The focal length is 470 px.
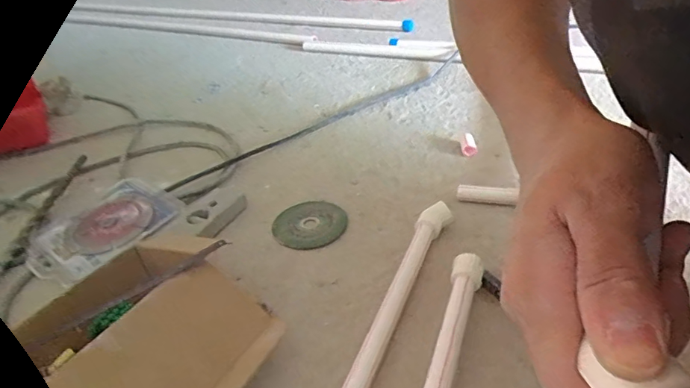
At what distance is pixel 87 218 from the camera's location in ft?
1.97

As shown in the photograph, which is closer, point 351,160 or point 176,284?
point 176,284

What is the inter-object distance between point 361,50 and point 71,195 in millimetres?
707

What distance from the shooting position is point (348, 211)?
61.3 cm

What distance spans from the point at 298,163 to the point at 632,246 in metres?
0.57

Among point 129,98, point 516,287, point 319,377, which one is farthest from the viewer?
point 129,98

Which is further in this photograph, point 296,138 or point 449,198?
point 296,138

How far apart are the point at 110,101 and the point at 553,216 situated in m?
0.95

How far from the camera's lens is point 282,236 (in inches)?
22.43

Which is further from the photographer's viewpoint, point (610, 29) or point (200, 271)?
point (200, 271)

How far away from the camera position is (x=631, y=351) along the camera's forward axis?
6.28 inches

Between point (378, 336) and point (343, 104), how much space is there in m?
0.55

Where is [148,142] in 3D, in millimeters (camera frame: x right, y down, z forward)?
(-338, -89, 805)

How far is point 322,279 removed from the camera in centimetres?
51.6

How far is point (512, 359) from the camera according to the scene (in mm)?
421

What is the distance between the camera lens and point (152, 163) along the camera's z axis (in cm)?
73.4

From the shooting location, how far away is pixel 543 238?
18.4 cm

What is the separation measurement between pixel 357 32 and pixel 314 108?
1.493 feet

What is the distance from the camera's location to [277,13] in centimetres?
134.8

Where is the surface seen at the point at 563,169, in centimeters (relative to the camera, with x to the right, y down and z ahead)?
(9.0, -1.0, 19.3)

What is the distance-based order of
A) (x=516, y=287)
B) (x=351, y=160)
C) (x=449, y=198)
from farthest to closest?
1. (x=351, y=160)
2. (x=449, y=198)
3. (x=516, y=287)

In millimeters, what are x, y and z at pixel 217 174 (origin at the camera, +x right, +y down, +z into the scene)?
(-183, -27, 675)

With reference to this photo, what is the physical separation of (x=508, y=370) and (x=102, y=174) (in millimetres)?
624
